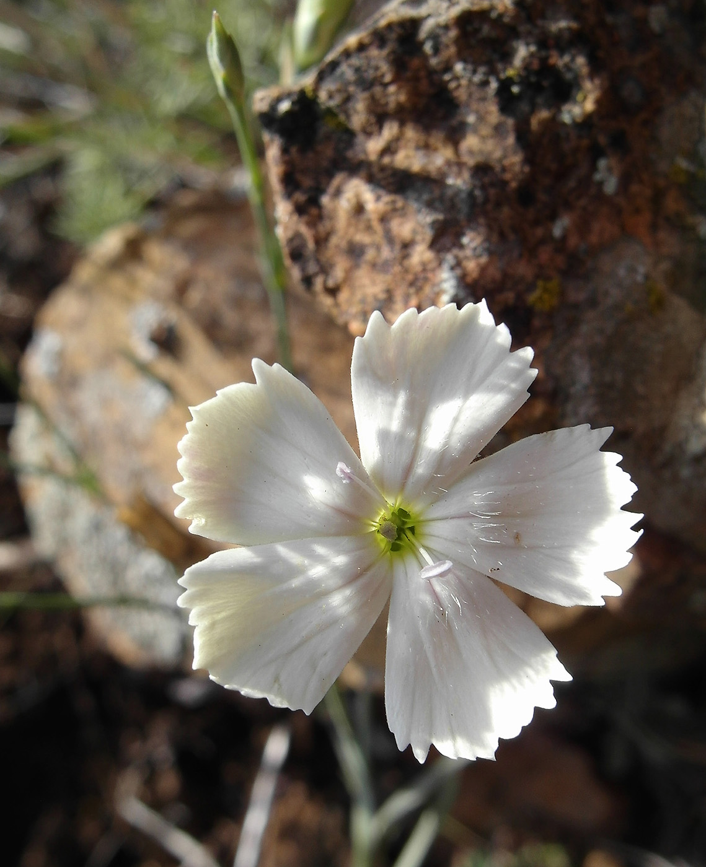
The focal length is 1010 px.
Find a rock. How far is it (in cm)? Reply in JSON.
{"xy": [144, 398], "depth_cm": 10.6}
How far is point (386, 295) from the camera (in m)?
0.078
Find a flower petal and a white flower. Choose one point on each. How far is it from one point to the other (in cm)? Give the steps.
Flower petal: at (541, 517), depth ≈ 6.8 cm
White flower: at (400, 531), depth ≈ 7.3 cm
Difference across the image ≈ 0.9 cm
Depth difference = 7.3 - 6.8 = 0.5 cm
Distance = √(difference across the image² + depth difference²) = √(0.9² + 0.5²) = 1.0 cm
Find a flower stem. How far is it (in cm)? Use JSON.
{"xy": [251, 166], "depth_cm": 7.7}
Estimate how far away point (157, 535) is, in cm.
10.1
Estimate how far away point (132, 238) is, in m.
0.110
